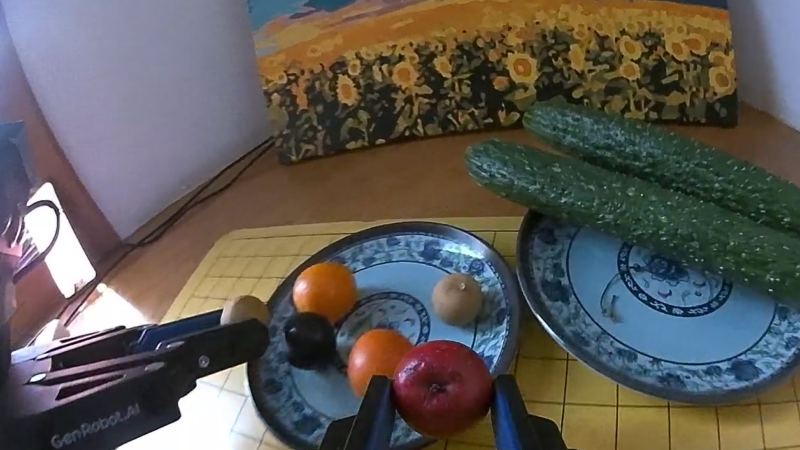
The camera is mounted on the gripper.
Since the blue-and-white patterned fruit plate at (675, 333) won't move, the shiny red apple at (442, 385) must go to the right in the image to meet it.
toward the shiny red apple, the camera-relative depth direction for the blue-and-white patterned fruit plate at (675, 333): closer
